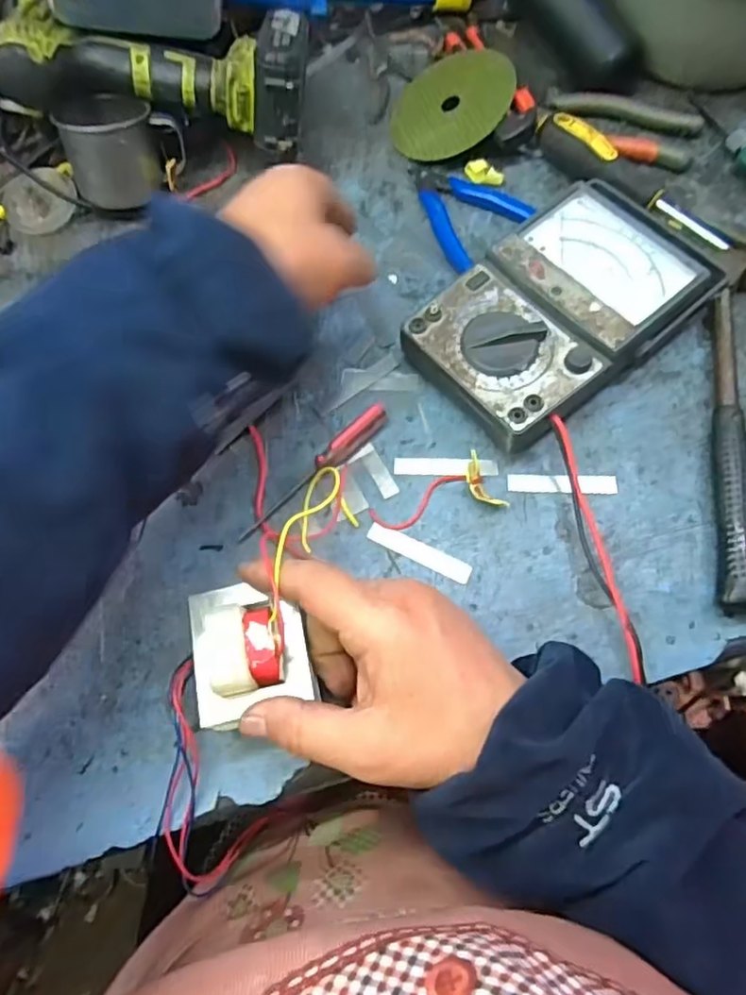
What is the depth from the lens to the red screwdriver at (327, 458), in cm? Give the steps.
Opposite edges: (240, 538), (385, 411)
Physical size across the view ≈ 12.3 cm
Size in pixels = √((385 − 240)² + (538 − 411)²) = 193 px
Focal length ≈ 640 px
Depth = focal length × physical size / size in pixels = 640 × 12.3 / 193 = 40.8 cm
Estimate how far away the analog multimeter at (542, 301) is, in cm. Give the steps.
Opposite edges: (455, 402), (663, 225)
Physical size across the view ≈ 17.9 cm
Size in pixels = √((663 − 455)² + (402 − 225)²) = 273 px
Depth = focal length × physical size / size in pixels = 640 × 17.9 / 273 = 42.0 cm
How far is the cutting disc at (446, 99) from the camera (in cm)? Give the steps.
Opposite edges: (395, 147), (512, 64)
Physical size across the view ≈ 11.6 cm
Size in pixels = √((512 − 395)² + (147 − 64)²) = 143 px
Depth = focal length × physical size / size in pixels = 640 × 11.6 / 143 = 51.9 cm
